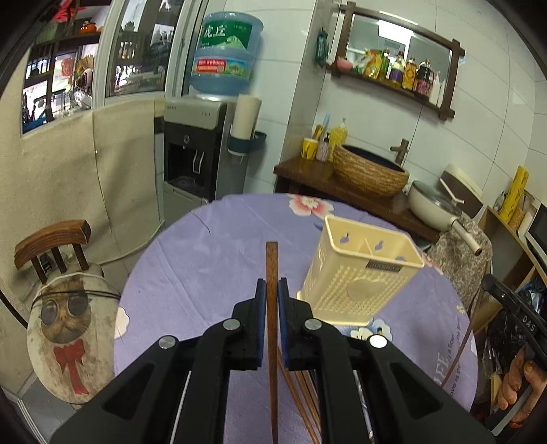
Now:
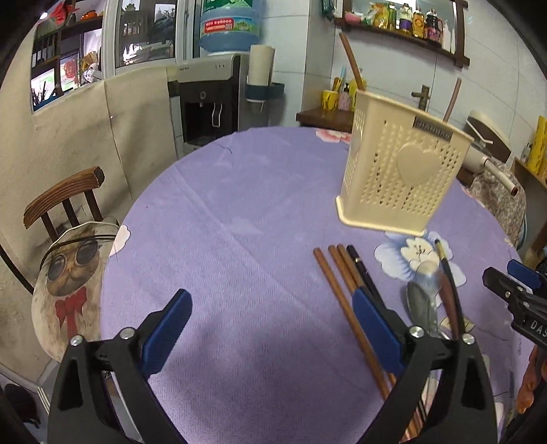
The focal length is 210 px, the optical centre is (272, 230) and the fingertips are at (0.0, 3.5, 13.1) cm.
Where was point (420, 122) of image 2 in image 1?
[372, 264]
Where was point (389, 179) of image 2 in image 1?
[339, 297]
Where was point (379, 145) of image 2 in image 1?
[333, 279]
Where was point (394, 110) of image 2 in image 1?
[350, 259]
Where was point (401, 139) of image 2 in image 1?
[353, 276]
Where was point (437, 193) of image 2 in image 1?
[381, 302]
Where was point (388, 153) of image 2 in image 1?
[340, 284]
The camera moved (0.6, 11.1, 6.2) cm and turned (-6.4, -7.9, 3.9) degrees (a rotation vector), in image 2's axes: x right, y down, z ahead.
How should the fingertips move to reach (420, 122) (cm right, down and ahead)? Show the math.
Match in image 1: (372, 264)
Lens distortion: too large to triangulate
Estimated depth ≈ 14.6 cm
Right of the camera ≈ 14.3 cm
Down from the camera ≈ -10.5 cm
From the fingertips = (right, down, depth) − fingertips = (14.3, -10.5, 14.6) − (0.0, 3.5, 13.1) = (14.3, -14.0, 1.5) cm
If I closed now, would that point be between the fingertips? no
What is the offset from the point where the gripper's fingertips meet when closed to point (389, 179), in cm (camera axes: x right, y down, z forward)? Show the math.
Match in image 1: (339, 297)
Lens distortion: too large to triangulate
Estimated depth ≈ 19.8 cm
Right of the camera ≈ 12.7 cm
Down from the camera ≈ -5.6 cm
From the fingertips = (right, down, depth) − fingertips = (12.7, -5.6, 19.8) − (0.0, 3.5, 13.1) = (12.7, -9.1, 6.7) cm
If I closed now, would that point be between the fingertips? no
